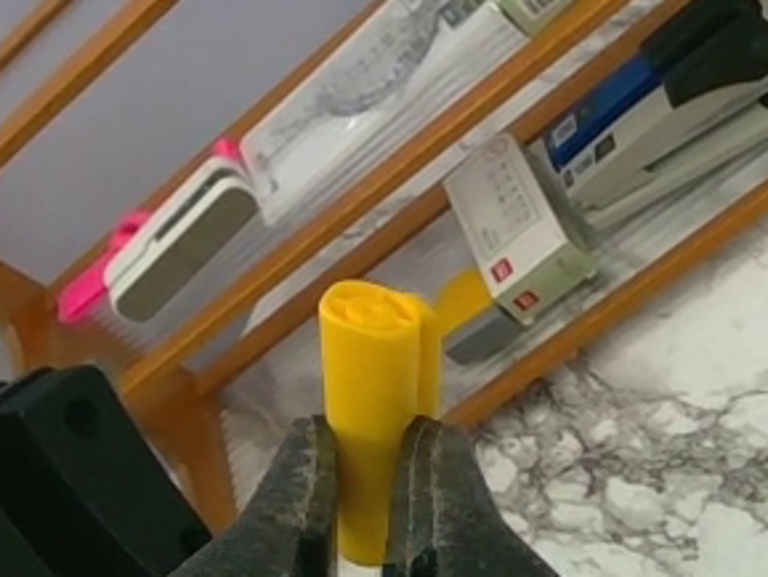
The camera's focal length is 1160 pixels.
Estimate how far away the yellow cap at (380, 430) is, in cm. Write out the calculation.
True span ≈ 3.3 cm
Endpoints: (380, 288), (380, 562)
Apparent span = 562 − 288 = 274 px
Depth = focal length × true span / apparent span = 1160 × 3.3 / 274 = 14.0 cm
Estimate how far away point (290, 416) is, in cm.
78.8
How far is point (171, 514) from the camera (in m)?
0.217
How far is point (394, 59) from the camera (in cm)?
63.2
